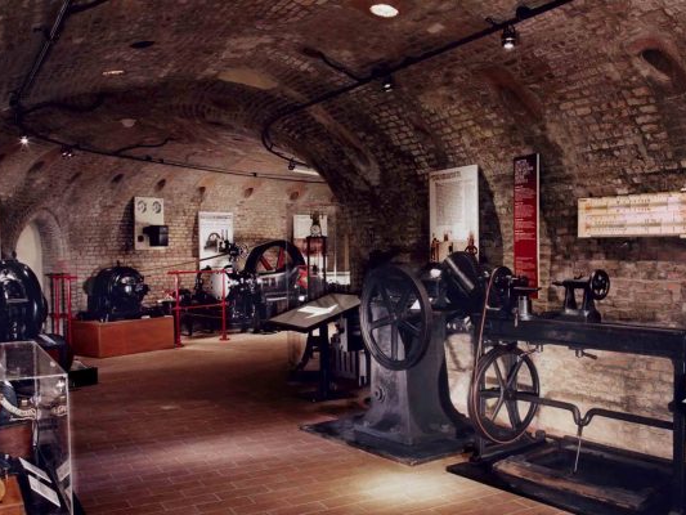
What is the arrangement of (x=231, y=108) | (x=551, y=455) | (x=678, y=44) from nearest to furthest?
(x=678, y=44), (x=551, y=455), (x=231, y=108)

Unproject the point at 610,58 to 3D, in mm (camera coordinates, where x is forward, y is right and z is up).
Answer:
(5564, 2066, 1537)

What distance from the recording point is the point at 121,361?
12.0 metres

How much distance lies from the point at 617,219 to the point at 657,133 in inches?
32.3

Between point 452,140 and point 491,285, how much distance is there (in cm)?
256

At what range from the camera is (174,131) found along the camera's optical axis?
495 inches

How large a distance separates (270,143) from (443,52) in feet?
17.0

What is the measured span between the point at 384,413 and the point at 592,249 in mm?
2414

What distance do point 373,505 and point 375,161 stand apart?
5.07 metres

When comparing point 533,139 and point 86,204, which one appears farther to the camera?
point 86,204

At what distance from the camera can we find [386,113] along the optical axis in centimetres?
824

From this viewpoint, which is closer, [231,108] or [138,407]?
[138,407]

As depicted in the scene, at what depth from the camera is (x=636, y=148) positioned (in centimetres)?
595

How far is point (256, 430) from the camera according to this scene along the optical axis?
23.6ft

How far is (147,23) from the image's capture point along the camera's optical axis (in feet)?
21.3

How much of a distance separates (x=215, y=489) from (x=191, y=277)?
12.0 m

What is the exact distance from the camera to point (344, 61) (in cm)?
746

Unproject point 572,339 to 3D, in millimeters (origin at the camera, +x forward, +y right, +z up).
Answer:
(5412, 1713, -612)

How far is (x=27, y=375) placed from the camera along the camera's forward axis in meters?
3.91

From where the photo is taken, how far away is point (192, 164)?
15481 mm

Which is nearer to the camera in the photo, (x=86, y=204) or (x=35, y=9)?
(x=35, y=9)

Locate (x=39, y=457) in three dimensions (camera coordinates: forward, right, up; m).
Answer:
(4.59, -1.82, -1.20)

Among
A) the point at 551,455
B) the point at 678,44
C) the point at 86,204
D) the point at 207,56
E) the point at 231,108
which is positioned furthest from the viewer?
the point at 86,204
